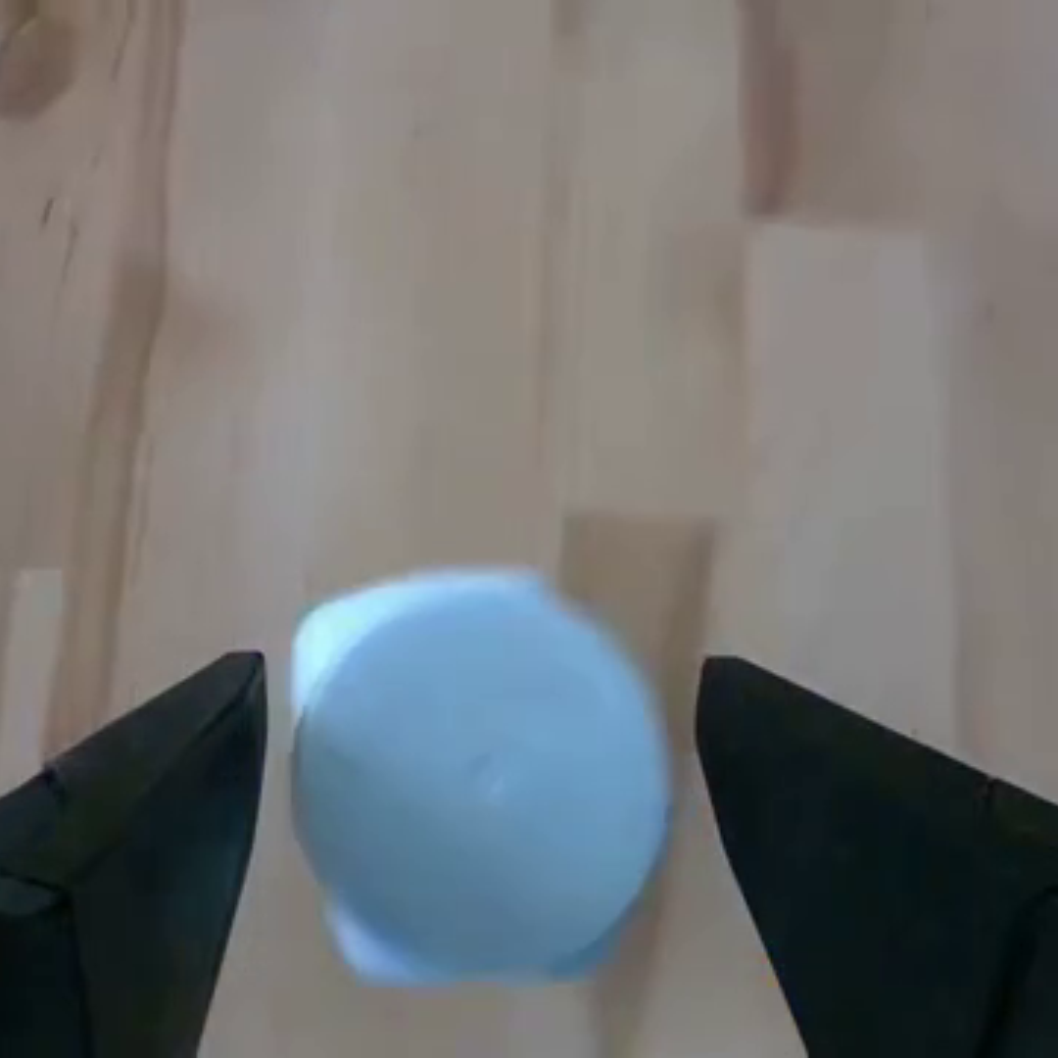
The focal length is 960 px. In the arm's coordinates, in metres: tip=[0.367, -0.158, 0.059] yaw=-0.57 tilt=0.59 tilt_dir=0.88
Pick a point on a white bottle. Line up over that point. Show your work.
White bottle: at (477, 771)
Spot straight below the gripper: (502, 702)
Gap right in the image ≈ -0.005 m
Gap up in the image ≈ -0.008 m
Image right, in the arm's axes = (cos(yaw), sin(yaw)) = (cos(-0.57), sin(-0.57)) = (0.842, -0.540)
Image up, in the arm's axes = (-sin(yaw), cos(yaw)) = (0.540, 0.842)
Move = gap right · image right + gap up · image up = -0.005 · (0.842, -0.540) + (-0.008) · (0.540, 0.842) = (-0.009, -0.004) m
Target = tip + move = (0.367, -0.158) + (-0.009, -0.004) = (0.358, -0.162) m
Length of the move = √((-0.009)² + (-0.004)²) = 0.010 m
Already lined up (within 0.02 m)? 0.010 < 0.02, so yes
